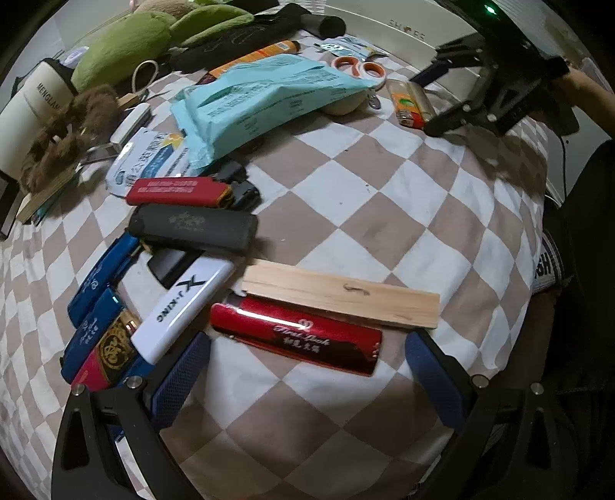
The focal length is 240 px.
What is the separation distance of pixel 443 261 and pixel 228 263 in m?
0.117

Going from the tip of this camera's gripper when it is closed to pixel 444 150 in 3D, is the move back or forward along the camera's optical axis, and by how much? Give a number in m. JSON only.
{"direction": "forward", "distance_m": 0.023}

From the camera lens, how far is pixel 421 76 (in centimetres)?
17.7

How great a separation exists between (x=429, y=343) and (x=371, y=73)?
27.4 centimetres

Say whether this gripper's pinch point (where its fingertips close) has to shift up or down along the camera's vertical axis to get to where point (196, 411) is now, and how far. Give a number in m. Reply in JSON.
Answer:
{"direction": "down", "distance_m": 0.038}

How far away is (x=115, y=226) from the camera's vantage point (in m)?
0.129

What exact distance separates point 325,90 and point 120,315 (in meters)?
0.196

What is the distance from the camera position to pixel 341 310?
0.102 m

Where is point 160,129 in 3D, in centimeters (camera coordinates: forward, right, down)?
(15.7, -13.0, -12.0)

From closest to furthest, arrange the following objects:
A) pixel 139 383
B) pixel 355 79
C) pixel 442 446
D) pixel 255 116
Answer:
pixel 139 383
pixel 442 446
pixel 255 116
pixel 355 79

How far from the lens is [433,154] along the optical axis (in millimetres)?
151

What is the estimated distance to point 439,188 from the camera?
0.455 ft

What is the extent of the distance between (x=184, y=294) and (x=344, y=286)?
0.248 ft

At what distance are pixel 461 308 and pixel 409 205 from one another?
0.227 ft

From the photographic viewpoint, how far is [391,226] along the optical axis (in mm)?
128

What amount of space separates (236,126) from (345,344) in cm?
13.5

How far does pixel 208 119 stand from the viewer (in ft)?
0.387

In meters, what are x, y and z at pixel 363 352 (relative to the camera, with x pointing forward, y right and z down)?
(0.096, 0.025, 0.038)

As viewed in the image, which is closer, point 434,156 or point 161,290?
point 161,290

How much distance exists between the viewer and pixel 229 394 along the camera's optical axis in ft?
0.315

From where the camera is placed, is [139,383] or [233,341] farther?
[233,341]

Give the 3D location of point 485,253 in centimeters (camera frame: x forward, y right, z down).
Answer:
(12.2, 11.7, -0.7)

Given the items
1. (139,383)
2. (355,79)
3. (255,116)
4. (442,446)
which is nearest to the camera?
(139,383)

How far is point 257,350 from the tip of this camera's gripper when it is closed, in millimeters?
35

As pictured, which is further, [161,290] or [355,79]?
[355,79]

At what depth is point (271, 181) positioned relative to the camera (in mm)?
140

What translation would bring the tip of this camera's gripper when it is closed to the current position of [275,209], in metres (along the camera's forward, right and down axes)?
(0.002, -0.017, -0.066)
